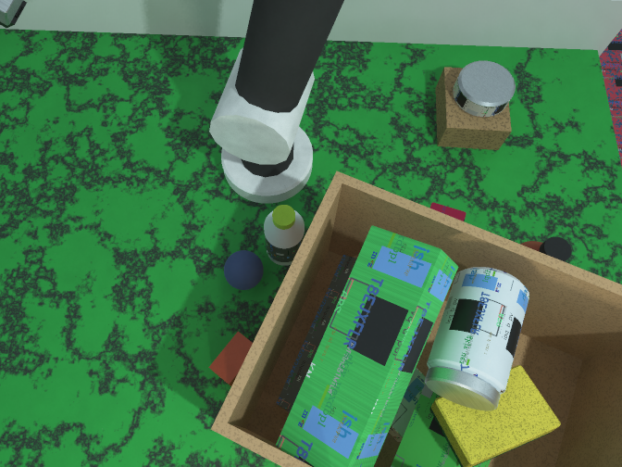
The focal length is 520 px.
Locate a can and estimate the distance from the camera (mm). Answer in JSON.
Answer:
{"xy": [483, 88], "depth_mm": 790}

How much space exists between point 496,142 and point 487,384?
45.9 centimetres

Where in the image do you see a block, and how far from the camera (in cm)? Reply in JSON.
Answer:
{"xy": [231, 359], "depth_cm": 68.3}

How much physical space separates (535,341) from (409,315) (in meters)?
0.352

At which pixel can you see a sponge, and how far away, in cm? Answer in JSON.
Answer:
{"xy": [498, 425], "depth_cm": 54.2}

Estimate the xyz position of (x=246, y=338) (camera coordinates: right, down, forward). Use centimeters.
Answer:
(-8.8, 14.2, 69.4)

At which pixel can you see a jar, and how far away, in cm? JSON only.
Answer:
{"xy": [478, 337], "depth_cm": 51.3}

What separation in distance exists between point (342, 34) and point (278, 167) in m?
0.313

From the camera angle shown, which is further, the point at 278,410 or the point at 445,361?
the point at 278,410

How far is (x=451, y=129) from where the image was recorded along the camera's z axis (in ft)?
2.652

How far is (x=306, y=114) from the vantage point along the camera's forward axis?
870 mm

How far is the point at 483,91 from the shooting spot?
789 millimetres

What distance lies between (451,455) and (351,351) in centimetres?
17.9

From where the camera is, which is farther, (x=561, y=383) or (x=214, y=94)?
(x=214, y=94)

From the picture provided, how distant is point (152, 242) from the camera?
0.774 meters

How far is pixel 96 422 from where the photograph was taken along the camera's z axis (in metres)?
0.675

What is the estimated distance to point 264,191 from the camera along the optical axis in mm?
775

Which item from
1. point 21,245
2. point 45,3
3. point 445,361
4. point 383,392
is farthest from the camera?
point 45,3

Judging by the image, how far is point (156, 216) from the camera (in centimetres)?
79.0

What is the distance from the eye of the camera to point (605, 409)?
626 millimetres

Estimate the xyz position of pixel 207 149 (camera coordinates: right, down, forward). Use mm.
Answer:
(-170, -138, 838)
